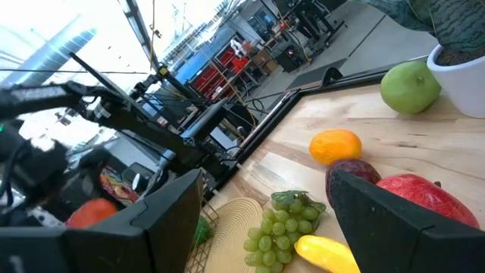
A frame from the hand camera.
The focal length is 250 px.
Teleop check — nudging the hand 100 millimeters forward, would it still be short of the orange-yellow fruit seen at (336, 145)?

yes

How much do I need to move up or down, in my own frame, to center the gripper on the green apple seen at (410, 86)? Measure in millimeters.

Go 6 millimeters up.

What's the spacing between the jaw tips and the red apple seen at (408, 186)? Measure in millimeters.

It's 149 millimeters.

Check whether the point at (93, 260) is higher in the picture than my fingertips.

No.

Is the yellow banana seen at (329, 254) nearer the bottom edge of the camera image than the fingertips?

Yes.

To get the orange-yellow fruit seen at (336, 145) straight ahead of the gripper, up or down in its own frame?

Go down.

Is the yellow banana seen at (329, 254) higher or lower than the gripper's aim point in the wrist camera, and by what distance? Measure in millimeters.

Roughly 146 millimeters down.

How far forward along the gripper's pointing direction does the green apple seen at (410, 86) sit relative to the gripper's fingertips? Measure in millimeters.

The green apple seen at (410, 86): 237 millimeters.

